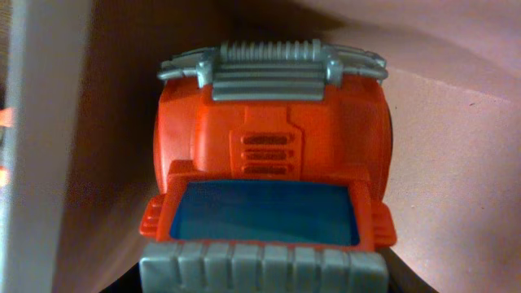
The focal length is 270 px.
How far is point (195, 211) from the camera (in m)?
0.060
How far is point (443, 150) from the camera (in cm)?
11.2
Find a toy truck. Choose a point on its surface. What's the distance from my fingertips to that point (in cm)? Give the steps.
Where the fingertips would meet: pixel (257, 242), depth ≈ 9.5 cm
Toy truck: pixel (266, 220), depth ≈ 5.9 cm
Forward = object depth − fingertip depth = 5.9 − 9.5 = -3.6 cm
Right of the fingertips ≈ 0.2 cm
Down from the fingertips ≈ -1.8 cm
Distance = √(forward² + right² + down²) = √((-3.6)² + 0.2² + (-1.8)²) = 4.0 cm
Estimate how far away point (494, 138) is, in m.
0.107
